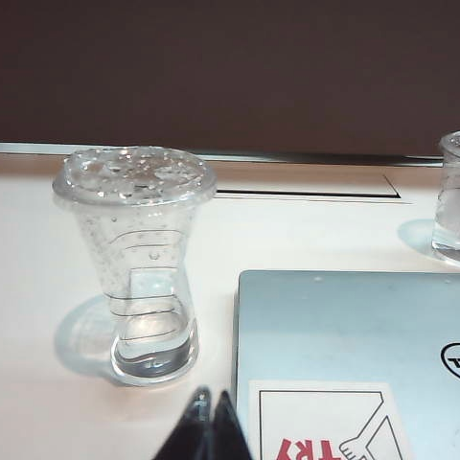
Input: Given the gripper's current pointing direction, how far ahead of the fingertips is the closed Dell laptop seen at 402,335 in metres?
Output: 0.188
Input: Should the jaws be shifted right to match up with the closed Dell laptop seen at 402,335? True or false?
Output: True.
